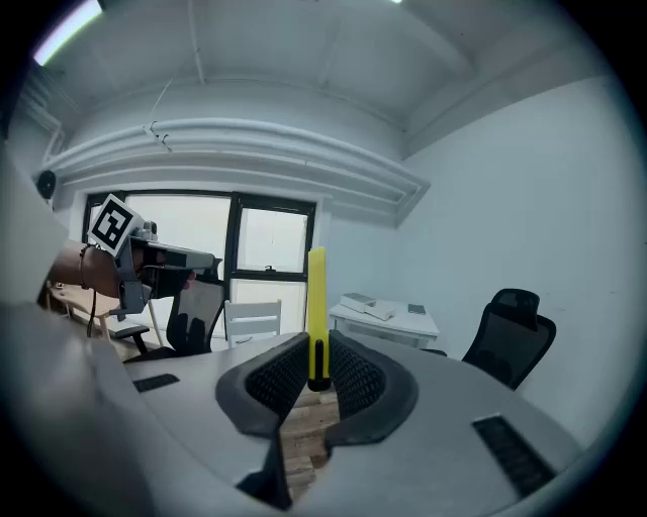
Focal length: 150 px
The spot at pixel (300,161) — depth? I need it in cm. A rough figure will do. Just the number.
128
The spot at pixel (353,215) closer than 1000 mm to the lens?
no
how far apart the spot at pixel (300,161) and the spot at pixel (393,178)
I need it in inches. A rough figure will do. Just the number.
37
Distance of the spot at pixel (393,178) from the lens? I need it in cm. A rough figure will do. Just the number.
140
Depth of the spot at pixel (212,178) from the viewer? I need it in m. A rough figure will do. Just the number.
1.20
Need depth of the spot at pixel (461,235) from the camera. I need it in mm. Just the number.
1044
